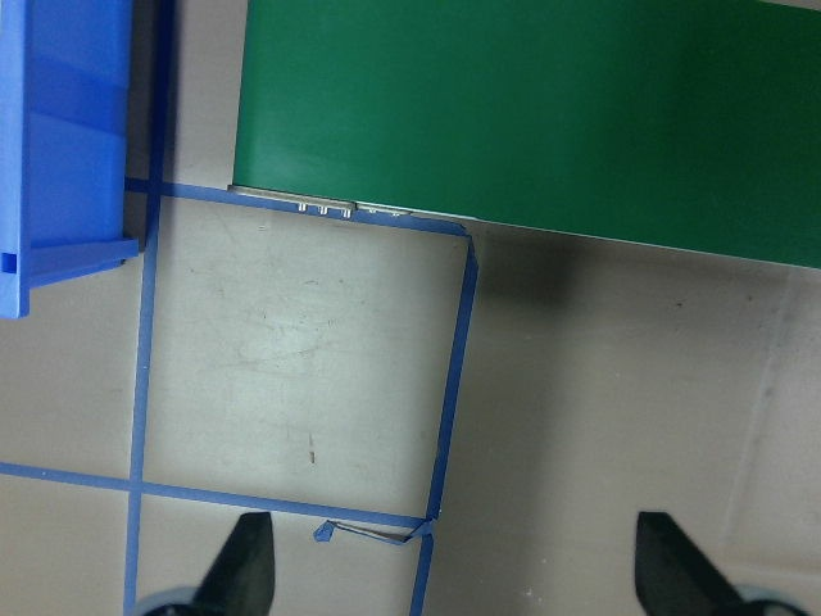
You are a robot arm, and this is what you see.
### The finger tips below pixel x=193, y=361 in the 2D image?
Yes.

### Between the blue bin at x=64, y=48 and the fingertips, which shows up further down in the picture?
The fingertips.

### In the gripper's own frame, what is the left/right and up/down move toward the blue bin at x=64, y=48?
8.4 in to the left, 7.3 in up.

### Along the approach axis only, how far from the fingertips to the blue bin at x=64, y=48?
About 7.8 in.

